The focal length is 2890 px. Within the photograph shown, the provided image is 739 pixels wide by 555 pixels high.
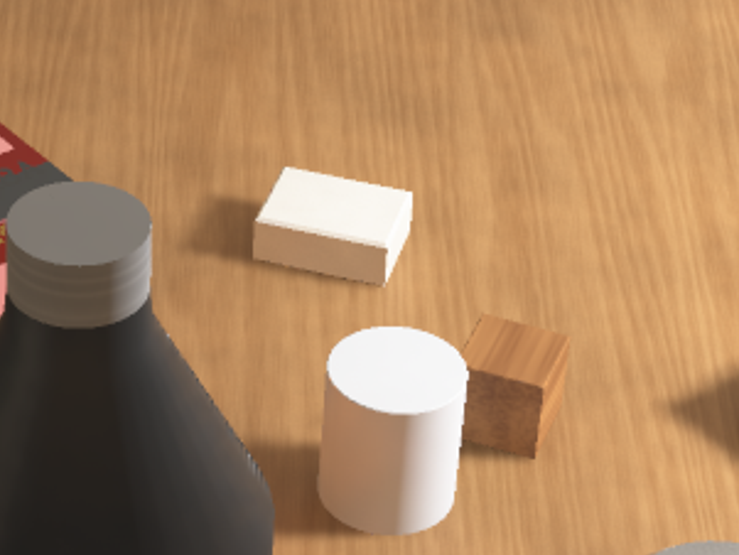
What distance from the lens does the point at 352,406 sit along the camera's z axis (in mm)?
962

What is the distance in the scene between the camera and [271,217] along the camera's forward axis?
1100 mm

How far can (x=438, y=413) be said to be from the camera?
96.3 cm

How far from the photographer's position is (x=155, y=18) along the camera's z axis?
1250mm

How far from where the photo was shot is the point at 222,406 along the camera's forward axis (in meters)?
1.039
